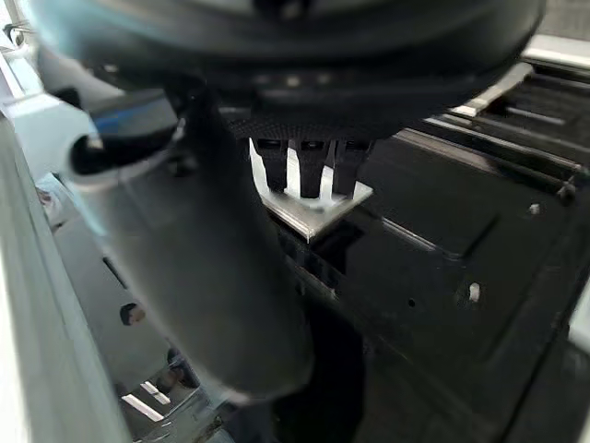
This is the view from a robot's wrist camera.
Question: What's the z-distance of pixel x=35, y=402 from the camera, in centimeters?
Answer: 10.8 cm

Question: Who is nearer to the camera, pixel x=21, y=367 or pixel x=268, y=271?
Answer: Pixel x=268, y=271

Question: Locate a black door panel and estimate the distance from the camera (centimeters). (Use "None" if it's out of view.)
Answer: x=442, y=250, 19.0 cm

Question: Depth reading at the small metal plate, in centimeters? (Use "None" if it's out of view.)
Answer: 20.5 cm

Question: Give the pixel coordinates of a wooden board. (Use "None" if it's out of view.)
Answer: None

